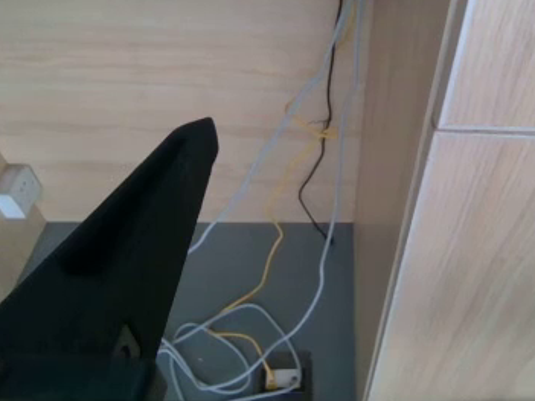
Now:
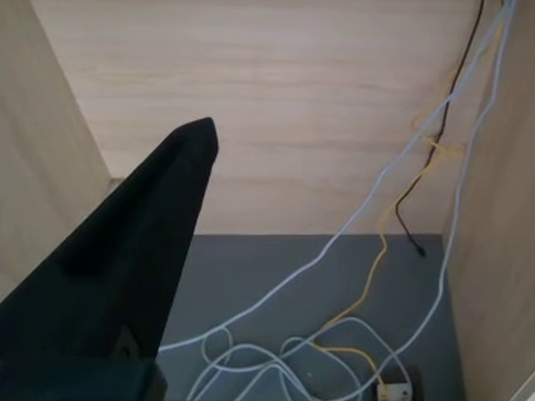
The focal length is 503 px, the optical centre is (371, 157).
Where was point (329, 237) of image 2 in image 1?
[239, 224]
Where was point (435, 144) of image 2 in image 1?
[323, 130]
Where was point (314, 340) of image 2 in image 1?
[209, 326]
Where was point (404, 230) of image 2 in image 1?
[309, 219]
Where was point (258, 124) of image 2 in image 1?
[144, 108]
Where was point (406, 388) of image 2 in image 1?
[295, 373]
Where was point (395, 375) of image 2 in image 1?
[286, 361]
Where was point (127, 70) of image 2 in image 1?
[2, 52]
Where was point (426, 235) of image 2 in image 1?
[336, 224]
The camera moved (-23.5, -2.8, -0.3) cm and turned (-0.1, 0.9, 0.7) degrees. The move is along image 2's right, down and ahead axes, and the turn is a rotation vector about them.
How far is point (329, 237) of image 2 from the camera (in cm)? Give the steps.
In image 1: (239, 224)
Lens distortion: small
With the camera's turn undone = (239, 224) rotated by (0.1, -0.9, -0.7) degrees = (231, 225)
Disparity in x = 231 - 329 = -98 px
Pixels from centre = 231 - 371 = -140 px
Depth = (focal length * move right - pixels from centre * move ahead) / disparity = (503 * (-23.5) - (-140) * (-0.3)) / (-98) = (-11820.5 - 42) / (-98) = -11862.5 / (-98) = 121.0 cm
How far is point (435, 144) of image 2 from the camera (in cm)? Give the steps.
In image 1: (323, 130)
Lens distortion: small
With the camera's turn undone = (323, 130) rotated by (0.1, -0.9, -0.7) degrees = (315, 130)
Disparity in x = 315 - 435 = -120 px
Pixels from centre = 315 - 371 = -56 px
Depth = (focal length * move right - pixels from centre * move ahead) / disparity = (503 * (-23.5) - (-56) * (-0.3)) / (-120) = (-11820.5 - 16.8) / (-120) = -11837.3 / (-120) = 98.6 cm
